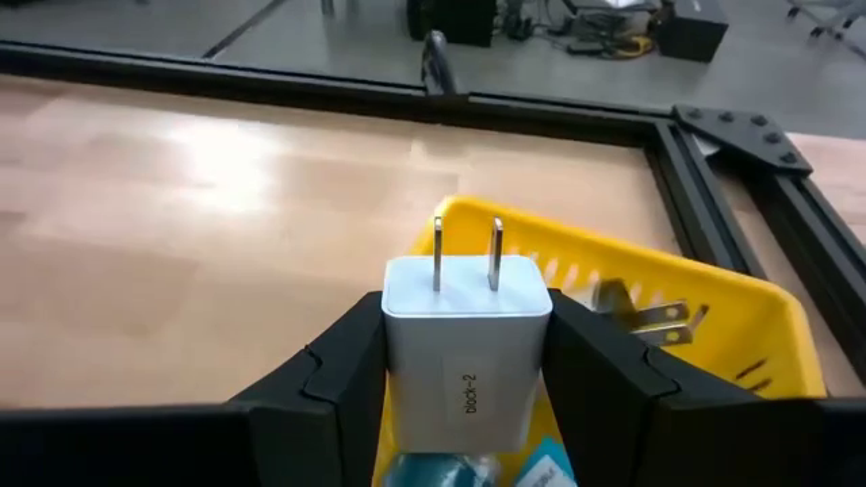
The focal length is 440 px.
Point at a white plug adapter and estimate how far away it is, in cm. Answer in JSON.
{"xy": [466, 344], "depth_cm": 9.3}
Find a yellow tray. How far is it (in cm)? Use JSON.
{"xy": [758, 318], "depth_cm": 13.1}
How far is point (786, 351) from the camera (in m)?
0.121
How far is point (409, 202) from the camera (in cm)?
23.8
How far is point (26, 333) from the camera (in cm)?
17.2
